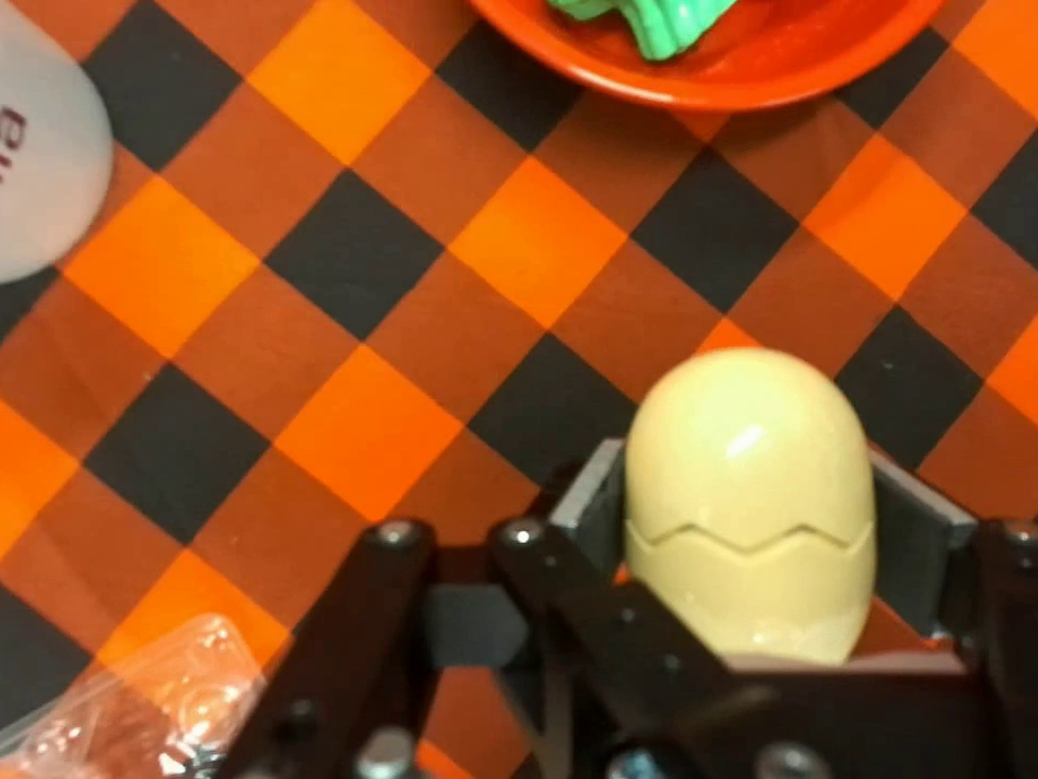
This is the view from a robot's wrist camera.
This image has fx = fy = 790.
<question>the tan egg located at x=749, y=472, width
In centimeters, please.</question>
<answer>4 centimeters.</answer>
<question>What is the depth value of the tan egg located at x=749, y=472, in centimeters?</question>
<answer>14 centimeters.</answer>
